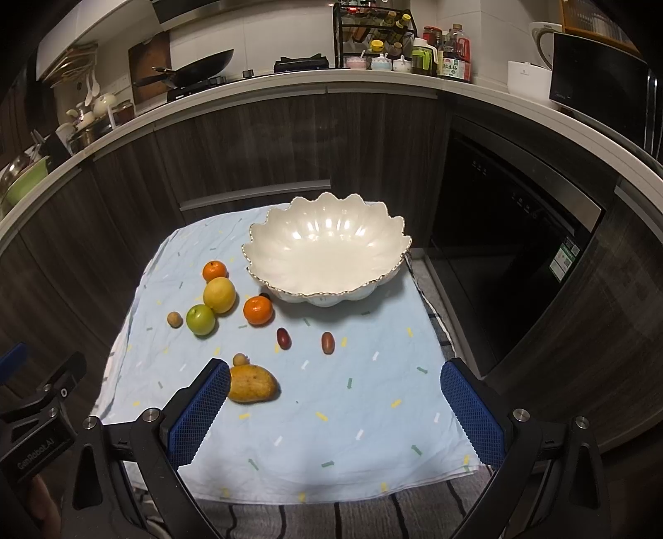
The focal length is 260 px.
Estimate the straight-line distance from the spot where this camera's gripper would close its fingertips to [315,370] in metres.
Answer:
0.219

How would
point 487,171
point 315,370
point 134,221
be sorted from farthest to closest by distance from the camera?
point 134,221 → point 487,171 → point 315,370

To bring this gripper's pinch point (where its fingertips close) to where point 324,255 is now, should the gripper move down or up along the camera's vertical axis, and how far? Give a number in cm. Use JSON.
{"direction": "up", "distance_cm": 9.4}

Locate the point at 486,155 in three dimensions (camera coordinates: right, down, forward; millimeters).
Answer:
(405, -349, 529)

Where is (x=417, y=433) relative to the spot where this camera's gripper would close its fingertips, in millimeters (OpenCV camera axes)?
(98, 141, 128)

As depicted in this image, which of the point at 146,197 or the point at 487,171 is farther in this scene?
the point at 146,197

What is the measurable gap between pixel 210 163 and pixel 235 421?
2.648ft

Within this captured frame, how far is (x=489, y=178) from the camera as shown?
545 mm

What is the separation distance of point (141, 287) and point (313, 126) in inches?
26.12

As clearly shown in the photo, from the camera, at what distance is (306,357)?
345mm

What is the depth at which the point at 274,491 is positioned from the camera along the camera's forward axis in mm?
218

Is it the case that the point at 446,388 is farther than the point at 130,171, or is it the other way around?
the point at 130,171

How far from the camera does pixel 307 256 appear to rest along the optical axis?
1.592ft

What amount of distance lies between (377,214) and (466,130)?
1.482 ft

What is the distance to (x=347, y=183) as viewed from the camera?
0.856 meters

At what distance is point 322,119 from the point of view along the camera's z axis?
0.674 meters

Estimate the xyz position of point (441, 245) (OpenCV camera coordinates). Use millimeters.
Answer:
(418, -158, 935)

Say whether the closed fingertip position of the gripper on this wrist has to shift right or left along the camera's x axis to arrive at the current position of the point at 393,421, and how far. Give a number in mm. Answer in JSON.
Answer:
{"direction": "right", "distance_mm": 70}

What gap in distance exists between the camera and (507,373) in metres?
0.546

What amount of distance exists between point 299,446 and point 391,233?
37.9 cm

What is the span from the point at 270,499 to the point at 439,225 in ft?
3.229

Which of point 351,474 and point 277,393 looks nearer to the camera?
point 351,474

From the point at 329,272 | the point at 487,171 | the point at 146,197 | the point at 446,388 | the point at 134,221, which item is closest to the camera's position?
the point at 446,388

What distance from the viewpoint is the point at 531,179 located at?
39.3 centimetres

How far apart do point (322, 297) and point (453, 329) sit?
76.4cm

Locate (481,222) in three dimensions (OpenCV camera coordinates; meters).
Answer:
(0.424, -0.183, 0.636)

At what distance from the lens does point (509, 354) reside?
1.784 feet
